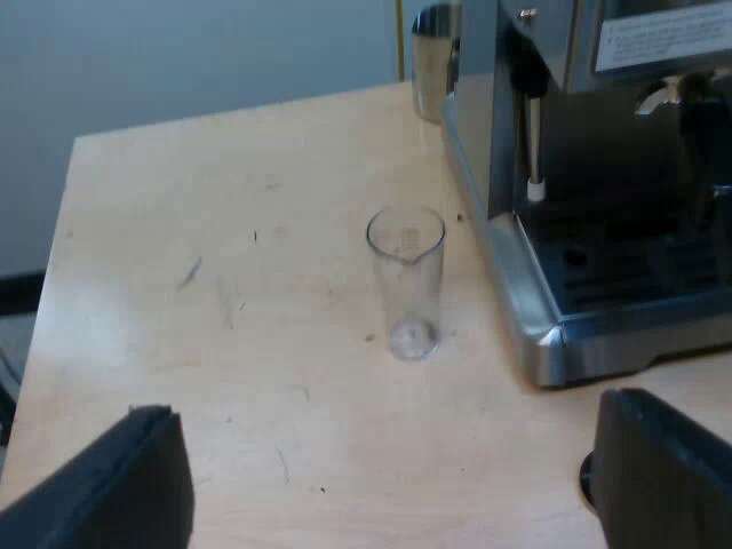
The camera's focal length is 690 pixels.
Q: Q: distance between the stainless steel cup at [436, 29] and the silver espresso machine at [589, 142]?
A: 25.3 cm.
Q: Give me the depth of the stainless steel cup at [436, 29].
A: 67.2 cm.
